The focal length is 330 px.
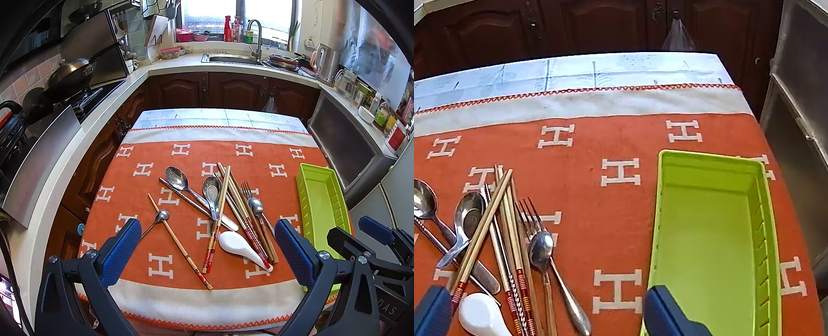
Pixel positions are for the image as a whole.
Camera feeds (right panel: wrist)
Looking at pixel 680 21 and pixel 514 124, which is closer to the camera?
pixel 514 124

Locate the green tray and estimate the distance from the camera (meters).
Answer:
[715, 210], 0.349 meters

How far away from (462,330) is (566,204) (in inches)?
6.98

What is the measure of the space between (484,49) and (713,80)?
729 millimetres

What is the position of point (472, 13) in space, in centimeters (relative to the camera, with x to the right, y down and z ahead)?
(-41.4, -47.8, 82.6)

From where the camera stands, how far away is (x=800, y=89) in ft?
2.67

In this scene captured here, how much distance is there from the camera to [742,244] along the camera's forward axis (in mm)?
320

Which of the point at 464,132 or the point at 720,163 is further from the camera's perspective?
the point at 464,132

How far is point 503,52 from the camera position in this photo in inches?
36.80

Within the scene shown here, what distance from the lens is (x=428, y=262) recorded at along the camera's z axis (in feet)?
1.00

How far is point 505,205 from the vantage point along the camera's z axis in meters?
0.35

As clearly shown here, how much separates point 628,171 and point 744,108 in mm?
228

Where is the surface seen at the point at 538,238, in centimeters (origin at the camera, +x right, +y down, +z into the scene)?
(-8.5, 7.3, 32.3)

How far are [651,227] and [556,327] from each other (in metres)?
0.14

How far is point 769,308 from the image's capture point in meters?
0.24

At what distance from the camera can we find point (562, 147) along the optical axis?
422 millimetres

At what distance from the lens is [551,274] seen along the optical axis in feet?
0.98

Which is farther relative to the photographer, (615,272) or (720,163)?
(720,163)
